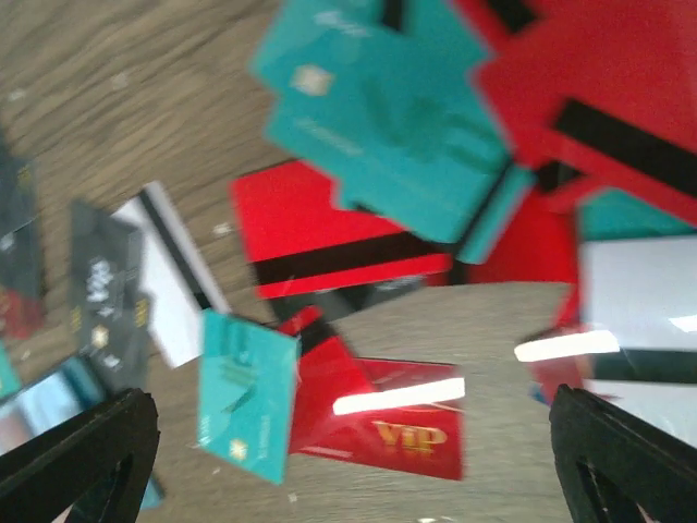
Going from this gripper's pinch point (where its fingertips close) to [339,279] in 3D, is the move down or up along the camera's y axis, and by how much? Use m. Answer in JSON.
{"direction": "up", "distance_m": 0.027}

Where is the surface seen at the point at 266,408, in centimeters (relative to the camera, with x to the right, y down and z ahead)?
(-4.0, 7.2, 21.0)

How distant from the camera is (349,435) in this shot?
0.196 metres

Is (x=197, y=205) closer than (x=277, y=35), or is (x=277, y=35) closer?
(x=277, y=35)

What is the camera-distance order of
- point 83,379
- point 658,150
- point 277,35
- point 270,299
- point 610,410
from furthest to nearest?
point 83,379 → point 270,299 → point 277,35 → point 658,150 → point 610,410

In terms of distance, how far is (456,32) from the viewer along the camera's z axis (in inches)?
5.43

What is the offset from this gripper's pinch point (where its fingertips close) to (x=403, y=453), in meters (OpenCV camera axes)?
(0.024, 0.051, 0.092)

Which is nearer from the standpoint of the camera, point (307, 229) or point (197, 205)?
point (307, 229)

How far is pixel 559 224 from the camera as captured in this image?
139 millimetres

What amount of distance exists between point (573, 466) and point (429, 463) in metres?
0.108

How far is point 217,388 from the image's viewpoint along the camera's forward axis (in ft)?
0.721

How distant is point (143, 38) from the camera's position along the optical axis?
18.8 centimetres

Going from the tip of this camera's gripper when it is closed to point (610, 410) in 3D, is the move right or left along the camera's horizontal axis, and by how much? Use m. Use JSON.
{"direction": "right", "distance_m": 0.048}

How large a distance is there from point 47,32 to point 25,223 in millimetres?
107

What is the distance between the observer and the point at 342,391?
0.191 m

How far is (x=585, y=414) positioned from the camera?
0.269 feet

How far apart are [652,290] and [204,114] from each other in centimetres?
18.3

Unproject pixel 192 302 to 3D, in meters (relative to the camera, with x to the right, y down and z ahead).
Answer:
(-0.077, 0.020, 0.213)

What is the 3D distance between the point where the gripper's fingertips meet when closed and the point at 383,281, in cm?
8.0

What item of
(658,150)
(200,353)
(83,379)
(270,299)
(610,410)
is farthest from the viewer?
(83,379)

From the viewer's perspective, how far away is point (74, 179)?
225 millimetres

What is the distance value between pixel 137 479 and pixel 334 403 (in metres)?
0.114

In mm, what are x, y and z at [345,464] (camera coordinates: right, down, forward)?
(0, 97, 201)

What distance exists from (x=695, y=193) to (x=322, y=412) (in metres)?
0.163

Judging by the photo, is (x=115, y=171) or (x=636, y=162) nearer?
(x=636, y=162)

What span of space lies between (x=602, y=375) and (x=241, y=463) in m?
0.179

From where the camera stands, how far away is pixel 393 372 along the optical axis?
0.179m
